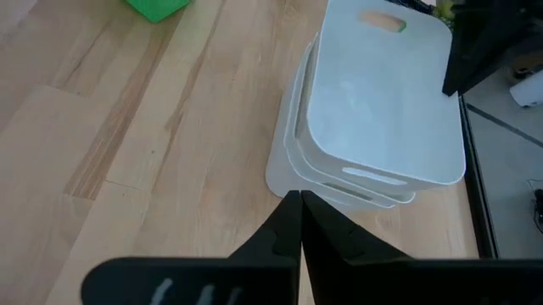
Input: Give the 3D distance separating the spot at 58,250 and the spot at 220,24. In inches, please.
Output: 13.1 in
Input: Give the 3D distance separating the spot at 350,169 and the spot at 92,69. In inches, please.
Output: 11.4 in
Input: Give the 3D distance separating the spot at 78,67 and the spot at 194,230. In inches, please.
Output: 8.4 in
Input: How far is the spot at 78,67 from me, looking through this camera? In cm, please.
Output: 29.3 cm
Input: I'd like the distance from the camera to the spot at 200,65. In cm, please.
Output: 35.6 cm
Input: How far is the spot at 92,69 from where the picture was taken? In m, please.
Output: 0.298 m
